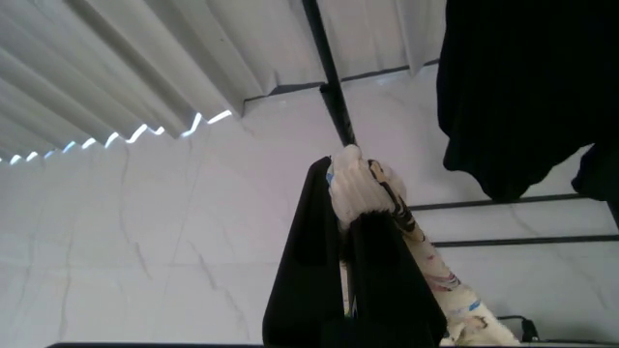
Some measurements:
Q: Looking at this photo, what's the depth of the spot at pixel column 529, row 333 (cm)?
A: The depth is 84.9 centimetres.
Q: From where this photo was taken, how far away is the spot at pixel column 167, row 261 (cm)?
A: 138.9 centimetres from the camera.
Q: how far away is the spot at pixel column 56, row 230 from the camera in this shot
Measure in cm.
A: It's about 171.3 centimetres away.
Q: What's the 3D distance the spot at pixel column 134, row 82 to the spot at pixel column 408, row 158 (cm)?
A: approx 128.9 centimetres
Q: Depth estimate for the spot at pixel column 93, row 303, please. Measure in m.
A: It's 1.407 metres away.
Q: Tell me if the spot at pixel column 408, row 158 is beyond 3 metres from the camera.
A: nope
